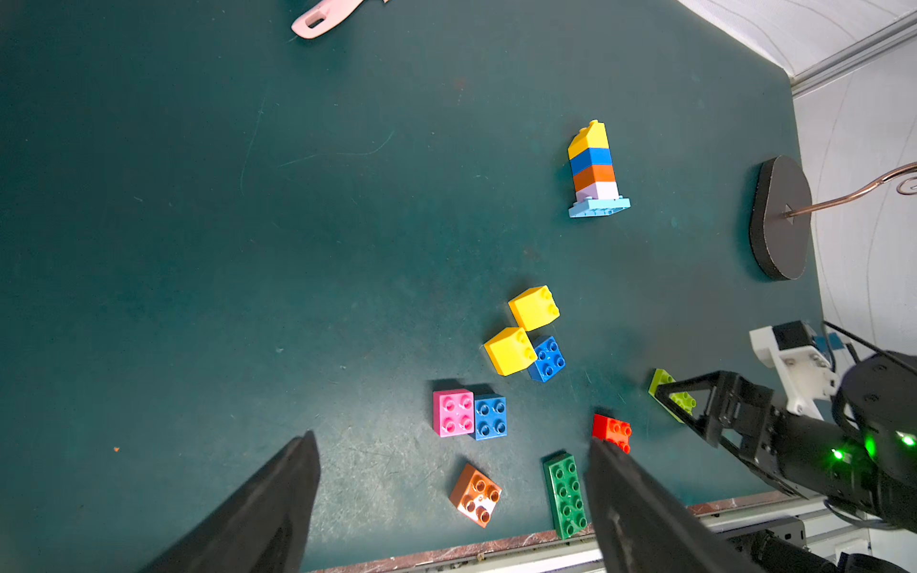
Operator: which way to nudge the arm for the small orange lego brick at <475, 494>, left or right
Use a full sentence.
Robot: To line up with the small orange lego brick at <475, 494>, the gripper must shift right.
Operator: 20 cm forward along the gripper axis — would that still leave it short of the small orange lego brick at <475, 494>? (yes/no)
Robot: no
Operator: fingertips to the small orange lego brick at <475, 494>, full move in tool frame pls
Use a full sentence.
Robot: It's 1.8 cm right, 18.3 cm down and 10.1 cm forward in the gripper's frame.
